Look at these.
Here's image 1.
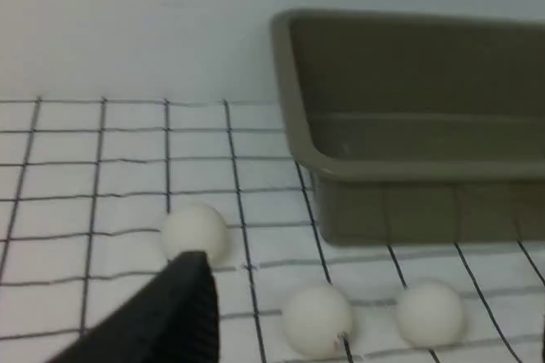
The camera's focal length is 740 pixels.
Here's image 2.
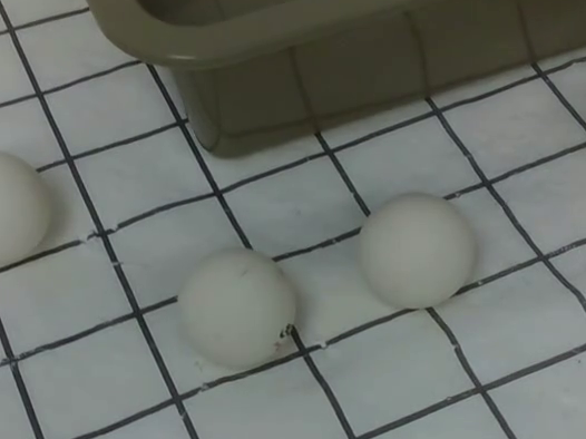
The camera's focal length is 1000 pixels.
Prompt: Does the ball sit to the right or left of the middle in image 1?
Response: right

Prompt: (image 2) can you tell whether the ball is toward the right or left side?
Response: right

